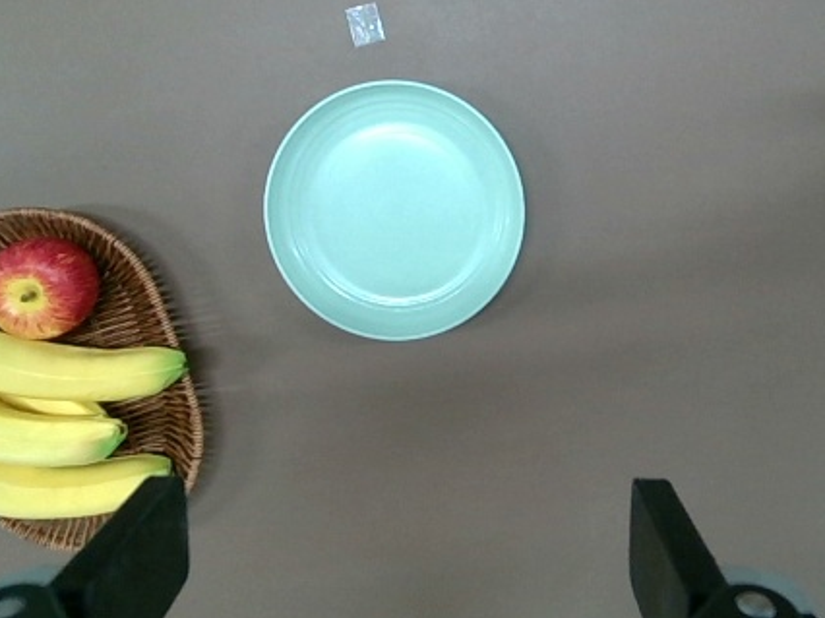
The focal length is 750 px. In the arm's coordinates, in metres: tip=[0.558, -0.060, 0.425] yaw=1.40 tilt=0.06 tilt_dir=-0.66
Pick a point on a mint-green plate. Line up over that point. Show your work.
Mint-green plate: at (396, 210)
Going straight down, the gripper lands at: (460, 214)
Error right in the picture ≈ -0.050 m
Error up in the picture ≈ 0.005 m
Picture right, in the arm's axes = (cos(yaw), sin(yaw)) = (cos(1.40), sin(1.40)) = (0.170, 0.985)
Picture up, in the arm's axes = (-sin(yaw), cos(yaw)) = (-0.985, 0.170)
Move = error right × picture right + error up × picture up = -0.050 × (0.170, 0.985) + 0.005 × (-0.985, 0.170) = (-0.013, -0.048) m
New position = tip + move = (0.558, -0.060) + (-0.013, -0.048) = (0.545, -0.108) m
Distance to move = √((-0.013)² + (-0.048)²) = 0.050 m
Lined up before the move (within 0.02 m)? 0.050 ≥ 0.02, so no
